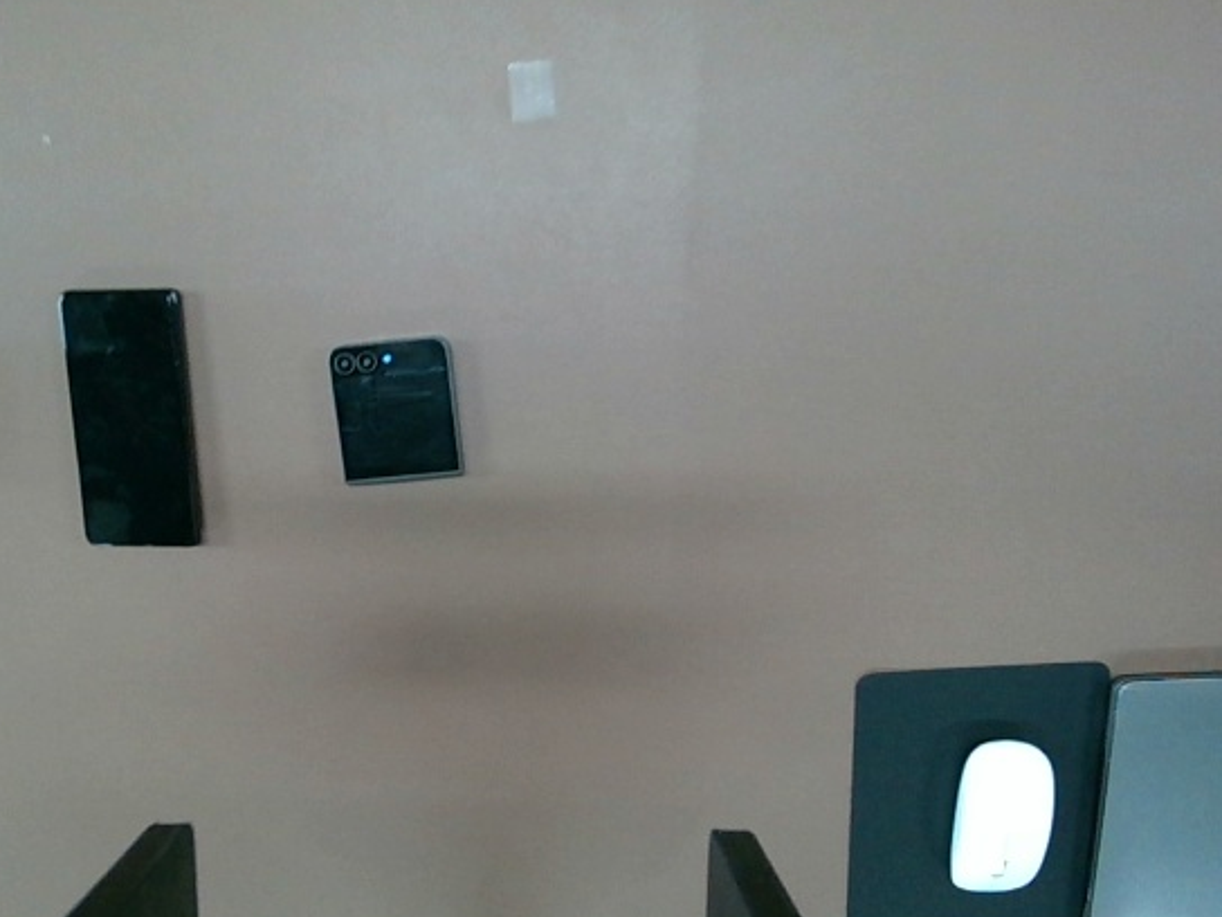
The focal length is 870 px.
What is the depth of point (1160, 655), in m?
0.552
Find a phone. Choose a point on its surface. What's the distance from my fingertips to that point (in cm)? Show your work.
Where the fingertips would meet: pixel (455, 849), depth ≈ 16.4 cm
Phone: pixel (126, 358), depth ≈ 51.9 cm
Forward = object depth − fingertip depth = 51.9 − 16.4 = 35.5 cm
Right of the fingertips ≈ -21.9 cm
Down from the fingertips ≈ -15.9 cm
Distance = √(forward² + right² + down²) = √(35.5² + (-21.9)² + (-15.9)²) = 44.6 cm
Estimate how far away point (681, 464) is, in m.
0.532
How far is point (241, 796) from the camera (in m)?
0.600
